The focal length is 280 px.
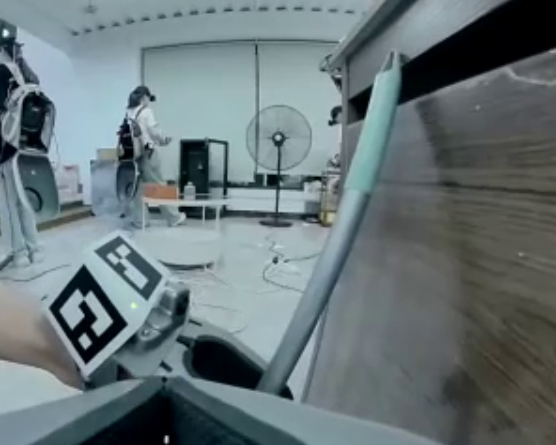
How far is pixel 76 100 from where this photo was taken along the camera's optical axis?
3674 mm

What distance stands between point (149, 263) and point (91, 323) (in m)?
0.078

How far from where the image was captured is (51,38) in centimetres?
290.8

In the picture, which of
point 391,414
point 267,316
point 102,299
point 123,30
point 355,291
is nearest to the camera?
point 102,299

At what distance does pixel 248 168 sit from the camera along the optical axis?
4.282 m

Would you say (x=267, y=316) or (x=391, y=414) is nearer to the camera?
(x=391, y=414)

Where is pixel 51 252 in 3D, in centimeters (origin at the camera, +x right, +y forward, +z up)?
(-170.3, 172.1, -22.2)

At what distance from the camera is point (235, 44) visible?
13.076ft

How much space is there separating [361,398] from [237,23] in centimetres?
468.5

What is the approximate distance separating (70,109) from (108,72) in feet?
2.948

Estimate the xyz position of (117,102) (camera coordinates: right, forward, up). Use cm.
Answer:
(-233.5, 379.0, 194.5)

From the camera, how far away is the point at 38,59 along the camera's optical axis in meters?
3.434

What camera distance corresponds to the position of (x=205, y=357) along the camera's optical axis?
218 mm

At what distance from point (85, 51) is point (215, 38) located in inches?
83.94

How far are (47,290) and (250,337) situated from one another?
1.070m

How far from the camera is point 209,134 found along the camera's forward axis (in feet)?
13.607

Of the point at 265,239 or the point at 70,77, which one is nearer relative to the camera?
the point at 265,239

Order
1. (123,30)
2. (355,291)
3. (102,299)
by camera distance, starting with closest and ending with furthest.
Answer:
(102,299)
(355,291)
(123,30)

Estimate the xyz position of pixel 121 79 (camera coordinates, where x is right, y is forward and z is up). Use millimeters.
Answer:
(-2245, 3744, 2299)

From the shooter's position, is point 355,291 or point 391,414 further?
point 355,291

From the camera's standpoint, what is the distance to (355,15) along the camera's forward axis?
12.797 ft

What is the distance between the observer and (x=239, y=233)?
2.952 m

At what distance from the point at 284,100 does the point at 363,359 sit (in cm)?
433.6
